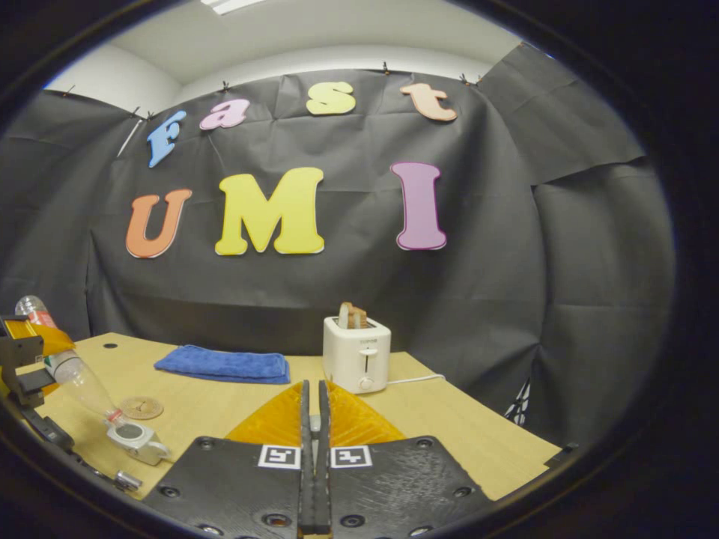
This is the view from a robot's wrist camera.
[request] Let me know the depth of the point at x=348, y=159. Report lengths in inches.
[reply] 26.4 inches
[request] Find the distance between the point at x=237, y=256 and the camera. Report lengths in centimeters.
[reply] 65.0 centimeters
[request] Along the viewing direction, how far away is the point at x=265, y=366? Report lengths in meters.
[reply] 0.526 meters
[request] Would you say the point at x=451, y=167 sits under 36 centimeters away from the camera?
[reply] no
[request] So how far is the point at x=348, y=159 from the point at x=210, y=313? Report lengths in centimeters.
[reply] 66.3 centimeters
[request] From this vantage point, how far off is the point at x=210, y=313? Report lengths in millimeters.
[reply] 624 millimeters
